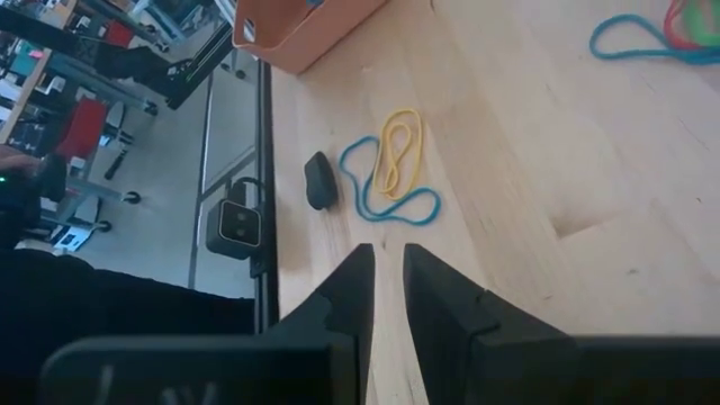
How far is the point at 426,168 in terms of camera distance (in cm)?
27.8

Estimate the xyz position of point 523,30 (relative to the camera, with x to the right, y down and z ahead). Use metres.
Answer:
(0.122, -0.125, 0.265)

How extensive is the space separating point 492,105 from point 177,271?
254.6 centimetres

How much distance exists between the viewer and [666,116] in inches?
7.43

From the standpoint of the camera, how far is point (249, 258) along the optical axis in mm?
371

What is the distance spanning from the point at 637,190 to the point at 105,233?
439.6cm

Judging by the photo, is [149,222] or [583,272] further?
[149,222]

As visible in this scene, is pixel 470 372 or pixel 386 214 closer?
pixel 470 372

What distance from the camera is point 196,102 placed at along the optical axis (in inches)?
132.81

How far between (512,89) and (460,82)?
0.149 ft

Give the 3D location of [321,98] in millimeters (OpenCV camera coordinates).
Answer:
(-40, -115, 409)

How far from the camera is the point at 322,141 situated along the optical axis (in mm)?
378

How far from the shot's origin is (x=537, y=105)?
238mm

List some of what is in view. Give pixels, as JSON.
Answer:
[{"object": "blue band", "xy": [367, 210]}]

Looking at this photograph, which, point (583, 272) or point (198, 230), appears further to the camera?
point (198, 230)

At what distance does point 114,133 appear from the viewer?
389.4 centimetres

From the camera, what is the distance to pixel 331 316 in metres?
0.062

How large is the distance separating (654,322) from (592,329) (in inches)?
0.98
